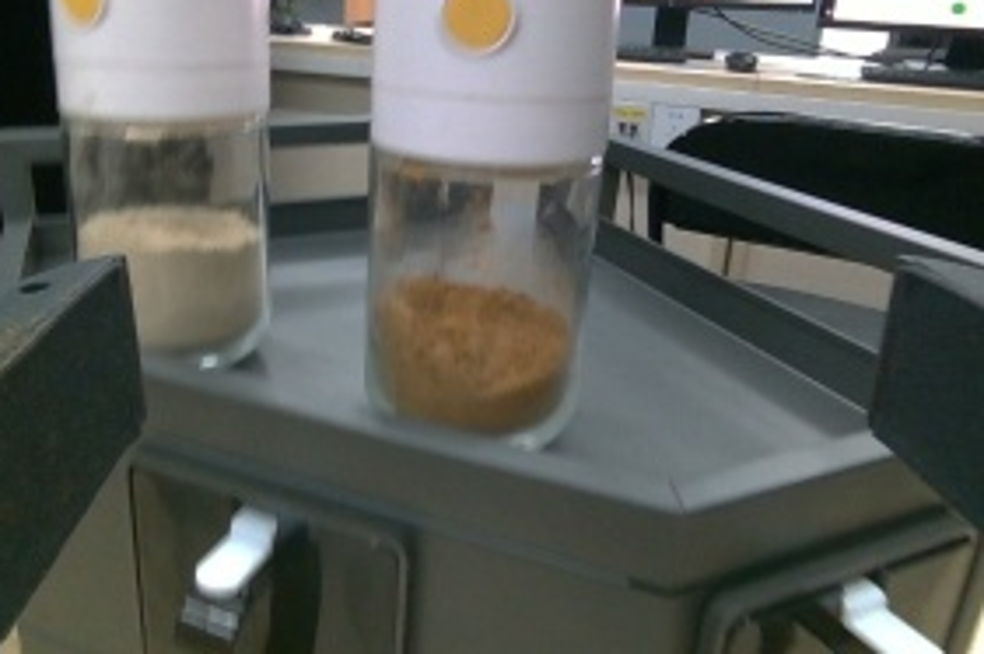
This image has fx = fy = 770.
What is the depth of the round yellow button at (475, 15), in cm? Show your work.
Physical size ≈ 1.6 cm
Opposite edges: (442, 15), (513, 15)
Apparent size = 513 - 442 = 71 px
Distance = focal length · physical size / apparent size = 770 · 1.6 / 71 = 17.4 cm
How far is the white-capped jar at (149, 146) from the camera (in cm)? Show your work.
Physical size ≈ 5.5 cm
Opposite edges: (68, 146), (264, 146)
Apparent size = 264 - 68 = 196 px
Distance = focal length · physical size / apparent size = 770 · 5.5 / 196 = 21.6 cm
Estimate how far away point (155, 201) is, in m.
0.218
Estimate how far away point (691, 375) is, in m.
0.265
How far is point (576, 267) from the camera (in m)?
0.203
